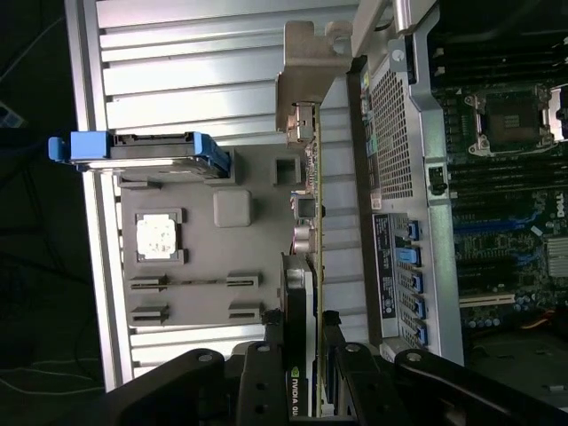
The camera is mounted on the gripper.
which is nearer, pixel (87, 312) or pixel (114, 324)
pixel (114, 324)

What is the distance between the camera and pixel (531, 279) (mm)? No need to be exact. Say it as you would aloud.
three hundred ninety-three millimetres

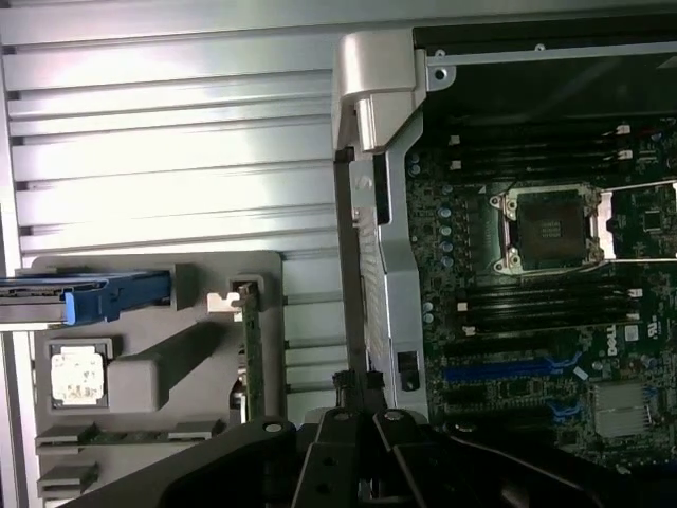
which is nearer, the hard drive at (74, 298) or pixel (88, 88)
the hard drive at (74, 298)

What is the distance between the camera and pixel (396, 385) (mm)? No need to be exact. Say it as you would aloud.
two hundred five millimetres

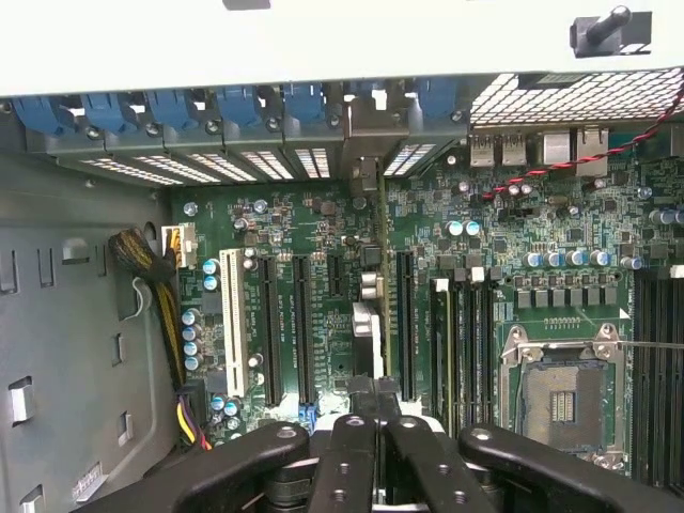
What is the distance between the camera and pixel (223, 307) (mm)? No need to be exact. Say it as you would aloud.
two hundred forty millimetres

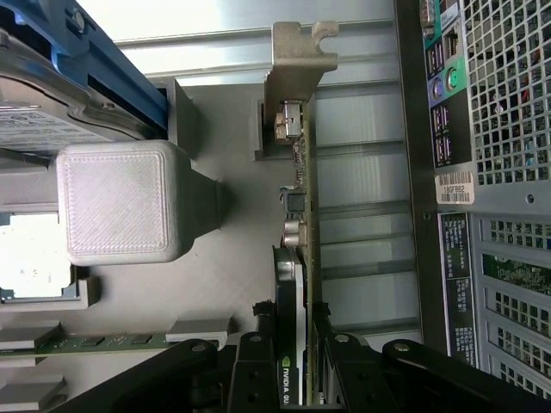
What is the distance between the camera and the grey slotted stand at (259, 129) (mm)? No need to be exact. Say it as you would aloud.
one hundred seventy-seven millimetres

